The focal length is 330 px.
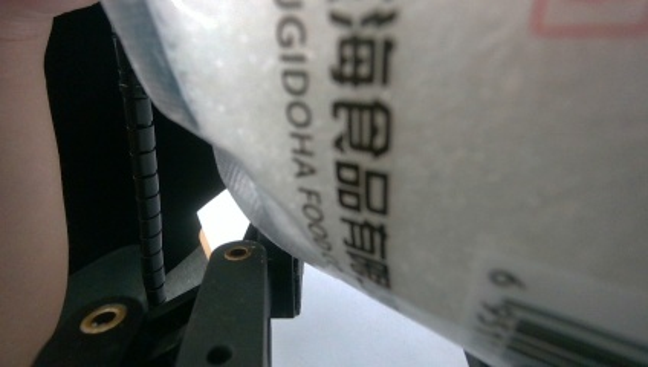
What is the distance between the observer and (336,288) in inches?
9.91

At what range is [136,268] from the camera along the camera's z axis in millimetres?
253

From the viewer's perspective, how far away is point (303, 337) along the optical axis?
0.780 feet

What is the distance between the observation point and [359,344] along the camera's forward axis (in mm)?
215

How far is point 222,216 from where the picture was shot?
0.378m

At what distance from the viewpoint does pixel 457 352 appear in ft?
0.614

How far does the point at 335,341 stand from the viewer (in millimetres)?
224

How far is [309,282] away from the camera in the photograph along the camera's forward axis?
0.266m

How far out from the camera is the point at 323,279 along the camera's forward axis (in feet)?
0.864
